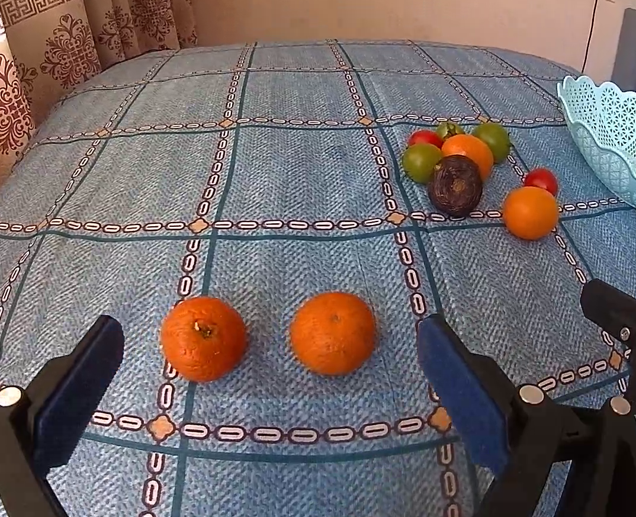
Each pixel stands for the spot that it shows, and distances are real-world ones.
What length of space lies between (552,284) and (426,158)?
0.124 meters

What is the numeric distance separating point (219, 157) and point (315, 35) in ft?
3.251

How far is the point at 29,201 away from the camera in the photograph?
23.4cm

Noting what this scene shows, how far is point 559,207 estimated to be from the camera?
246 mm

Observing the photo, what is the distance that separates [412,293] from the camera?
197 mm

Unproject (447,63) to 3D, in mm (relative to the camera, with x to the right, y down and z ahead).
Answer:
(191, -263, 435)

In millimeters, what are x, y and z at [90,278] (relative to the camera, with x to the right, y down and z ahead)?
(-138, 16, 193)

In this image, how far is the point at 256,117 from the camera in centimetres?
30.9

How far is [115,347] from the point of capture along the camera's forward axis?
96mm

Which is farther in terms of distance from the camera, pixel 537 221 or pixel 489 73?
pixel 489 73

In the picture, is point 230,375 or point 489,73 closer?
point 230,375

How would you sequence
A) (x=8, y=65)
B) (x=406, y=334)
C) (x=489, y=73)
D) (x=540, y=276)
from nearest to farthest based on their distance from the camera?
(x=406, y=334)
(x=540, y=276)
(x=8, y=65)
(x=489, y=73)

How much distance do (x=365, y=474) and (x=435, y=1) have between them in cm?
126.9

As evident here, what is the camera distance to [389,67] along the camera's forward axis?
16.07 inches

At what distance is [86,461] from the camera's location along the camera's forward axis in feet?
0.408

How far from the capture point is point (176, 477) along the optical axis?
0.421 ft

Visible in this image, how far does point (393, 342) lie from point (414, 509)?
8.6cm
